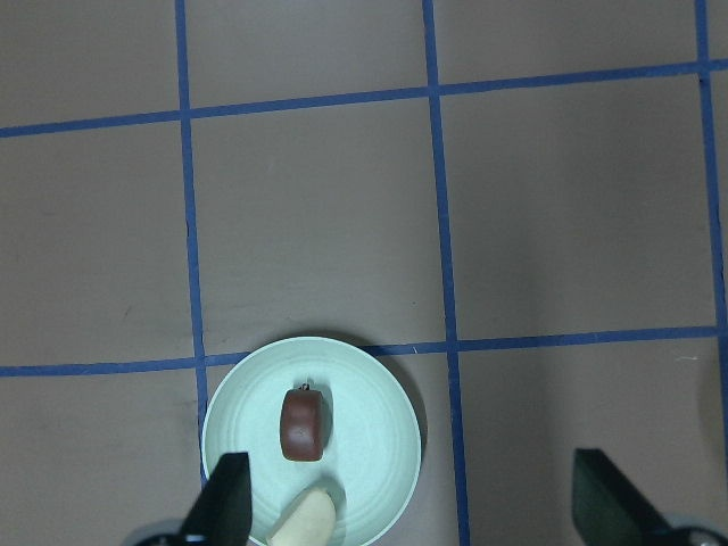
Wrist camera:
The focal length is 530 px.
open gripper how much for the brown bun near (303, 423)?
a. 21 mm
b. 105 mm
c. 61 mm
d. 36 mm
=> d.
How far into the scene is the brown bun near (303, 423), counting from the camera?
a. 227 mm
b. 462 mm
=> b.
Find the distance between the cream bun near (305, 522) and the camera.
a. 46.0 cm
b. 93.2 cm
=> a.
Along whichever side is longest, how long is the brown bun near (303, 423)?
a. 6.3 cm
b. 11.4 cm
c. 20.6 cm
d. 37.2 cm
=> a.
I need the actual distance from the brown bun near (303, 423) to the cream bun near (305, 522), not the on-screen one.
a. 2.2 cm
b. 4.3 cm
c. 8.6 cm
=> c.
